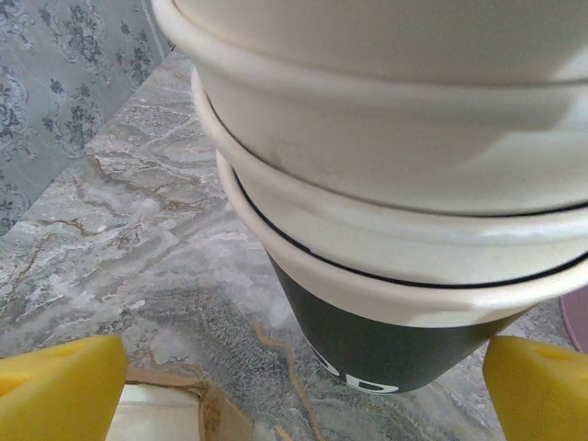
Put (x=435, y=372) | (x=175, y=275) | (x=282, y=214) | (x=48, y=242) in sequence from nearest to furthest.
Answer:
(x=282, y=214) → (x=435, y=372) → (x=175, y=275) → (x=48, y=242)

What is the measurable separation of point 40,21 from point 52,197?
0.523 ft

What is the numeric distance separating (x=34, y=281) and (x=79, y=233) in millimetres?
35

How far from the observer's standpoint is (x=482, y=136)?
0.042m

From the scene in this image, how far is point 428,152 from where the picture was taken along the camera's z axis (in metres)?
0.045

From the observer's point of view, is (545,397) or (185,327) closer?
(545,397)

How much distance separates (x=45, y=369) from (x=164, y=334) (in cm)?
10.2

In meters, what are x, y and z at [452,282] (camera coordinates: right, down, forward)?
(0.026, 0.010, 0.061)

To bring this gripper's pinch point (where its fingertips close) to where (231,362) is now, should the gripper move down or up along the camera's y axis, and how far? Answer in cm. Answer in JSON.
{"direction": "down", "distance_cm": 2.7}

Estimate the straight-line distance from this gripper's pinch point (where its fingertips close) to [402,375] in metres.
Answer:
0.033

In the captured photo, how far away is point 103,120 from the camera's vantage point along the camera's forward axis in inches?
14.30

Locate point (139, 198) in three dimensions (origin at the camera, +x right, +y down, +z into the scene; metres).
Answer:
(-0.102, -0.014, 0.229)

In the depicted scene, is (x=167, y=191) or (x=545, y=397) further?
(x=167, y=191)

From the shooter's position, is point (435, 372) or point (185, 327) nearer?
point (435, 372)

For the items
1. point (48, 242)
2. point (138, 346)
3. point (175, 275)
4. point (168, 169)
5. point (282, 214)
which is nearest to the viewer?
point (282, 214)

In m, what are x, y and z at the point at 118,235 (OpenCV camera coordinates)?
(-0.106, 0.009, 0.211)

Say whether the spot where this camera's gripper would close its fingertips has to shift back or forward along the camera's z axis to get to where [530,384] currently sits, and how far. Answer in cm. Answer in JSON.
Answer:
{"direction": "back", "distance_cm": 1.8}

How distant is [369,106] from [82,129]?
0.372m

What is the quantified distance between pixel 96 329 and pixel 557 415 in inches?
7.17

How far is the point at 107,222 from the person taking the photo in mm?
218

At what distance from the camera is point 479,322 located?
0.071 m

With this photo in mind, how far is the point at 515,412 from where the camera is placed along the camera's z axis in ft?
0.262

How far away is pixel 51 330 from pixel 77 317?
1.2 cm

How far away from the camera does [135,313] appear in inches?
6.98

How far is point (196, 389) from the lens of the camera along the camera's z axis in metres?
0.100

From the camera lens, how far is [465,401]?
0.141 m

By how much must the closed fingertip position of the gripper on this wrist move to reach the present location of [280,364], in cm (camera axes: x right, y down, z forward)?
(-0.9, 2.7, 6.3)
